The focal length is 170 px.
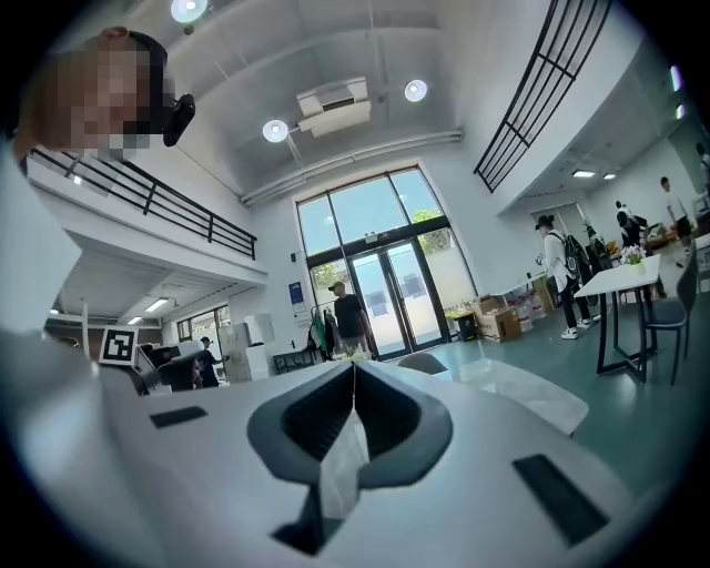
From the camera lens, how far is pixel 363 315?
102.13 inches

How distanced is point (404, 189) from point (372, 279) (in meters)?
2.580

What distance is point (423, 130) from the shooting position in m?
3.704

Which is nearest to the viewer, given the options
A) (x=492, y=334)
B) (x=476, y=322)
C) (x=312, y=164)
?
(x=492, y=334)

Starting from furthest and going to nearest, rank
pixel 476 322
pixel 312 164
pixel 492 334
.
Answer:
1. pixel 312 164
2. pixel 476 322
3. pixel 492 334

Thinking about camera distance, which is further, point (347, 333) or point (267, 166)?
point (267, 166)

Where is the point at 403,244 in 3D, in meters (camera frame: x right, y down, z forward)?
(1.079, -0.784, 3.764)

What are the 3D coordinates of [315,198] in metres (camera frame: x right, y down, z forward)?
(-1.133, -2.222, 4.301)

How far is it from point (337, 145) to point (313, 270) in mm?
3572

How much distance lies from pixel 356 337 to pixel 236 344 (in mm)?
2792

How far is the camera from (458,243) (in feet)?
11.741

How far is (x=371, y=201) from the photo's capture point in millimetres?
4096

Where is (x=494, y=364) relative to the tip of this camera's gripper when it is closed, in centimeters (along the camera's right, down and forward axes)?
(67.6, 36.6, 52.0)

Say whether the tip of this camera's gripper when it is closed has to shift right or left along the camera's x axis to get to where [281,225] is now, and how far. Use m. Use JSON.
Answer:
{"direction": "left", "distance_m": 1.927}

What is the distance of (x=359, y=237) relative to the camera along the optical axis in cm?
392.8

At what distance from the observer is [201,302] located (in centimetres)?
389.6

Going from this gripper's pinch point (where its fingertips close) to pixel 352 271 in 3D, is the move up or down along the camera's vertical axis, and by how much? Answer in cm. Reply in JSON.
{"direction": "up", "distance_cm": 21.7}

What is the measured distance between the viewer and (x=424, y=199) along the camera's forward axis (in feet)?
12.912

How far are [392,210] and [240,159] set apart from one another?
4398 mm

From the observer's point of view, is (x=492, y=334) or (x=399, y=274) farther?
(x=399, y=274)

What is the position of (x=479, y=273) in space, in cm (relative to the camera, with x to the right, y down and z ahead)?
(264.1, -10.6, 312.8)

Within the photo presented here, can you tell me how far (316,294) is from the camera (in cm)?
382.1

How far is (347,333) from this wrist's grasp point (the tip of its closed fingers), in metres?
2.497

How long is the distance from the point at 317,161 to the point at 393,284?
3.813 m

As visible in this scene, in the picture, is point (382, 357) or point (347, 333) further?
point (382, 357)

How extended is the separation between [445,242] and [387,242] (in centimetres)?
139.2

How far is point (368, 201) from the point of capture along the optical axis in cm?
410.3
